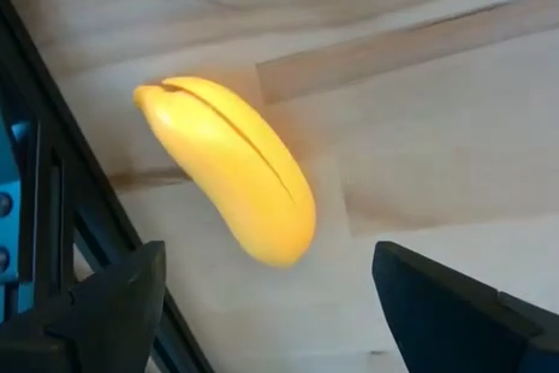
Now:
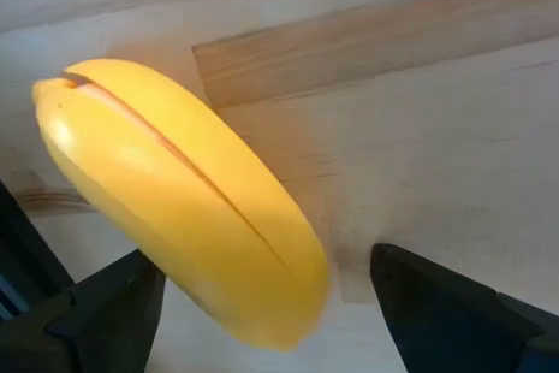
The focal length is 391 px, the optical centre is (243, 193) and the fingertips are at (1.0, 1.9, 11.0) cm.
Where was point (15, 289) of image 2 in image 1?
[107, 247]
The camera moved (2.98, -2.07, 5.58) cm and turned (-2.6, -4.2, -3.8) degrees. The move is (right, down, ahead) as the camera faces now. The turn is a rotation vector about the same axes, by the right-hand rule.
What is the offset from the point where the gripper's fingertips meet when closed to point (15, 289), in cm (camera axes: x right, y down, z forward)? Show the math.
Match in image 1: (107, 247)
Lens distortion: small
With the camera's turn undone = (107, 247) rotated by (2.6, 4.2, 3.8) degrees = (136, 220)
Disparity in x = 136 - 15 = 121 px
Pixels from centre = 136 - 243 = -107 px
Depth = (focal length × move right - pixels from centre × move ahead) / disparity = (391 × 2.98 - (-107) × 5.58) / 121 = (1165.18 - (-597.06)) / 121 = 1762.24 / 121 = 14.6 cm
Right of the camera = (x - centre x) × depth / focal length = (15 - 243) × 14.6 / 391 = -8.5 cm
Down from the camera = (y - centre y) × depth / focal length = (289 - 193) × 14.6 / 391 = 3.6 cm
From the fingertips = (right, down, depth) - fingertips = (-8.5, 3.6, 14.6) - (1.0, 1.9, 11.0) = (-9.5, 1.7, 3.6) cm
Is that point where the fingertips would close? no
